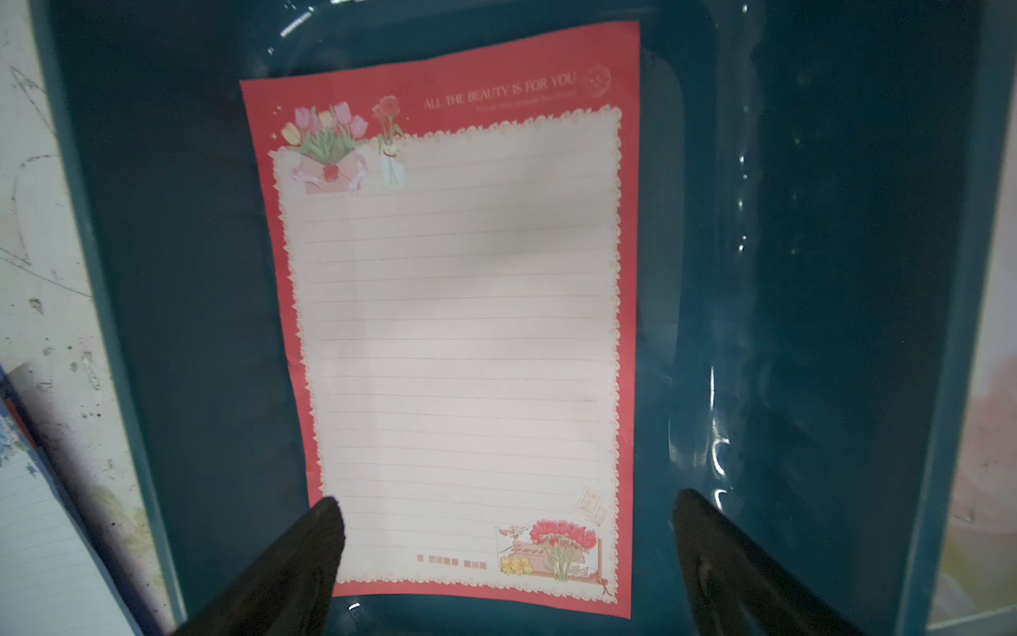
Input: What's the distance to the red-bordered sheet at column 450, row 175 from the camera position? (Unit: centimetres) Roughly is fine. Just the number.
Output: 15
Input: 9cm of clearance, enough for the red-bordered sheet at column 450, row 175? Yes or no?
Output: no
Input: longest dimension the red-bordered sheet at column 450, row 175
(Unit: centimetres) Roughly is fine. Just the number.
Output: 24
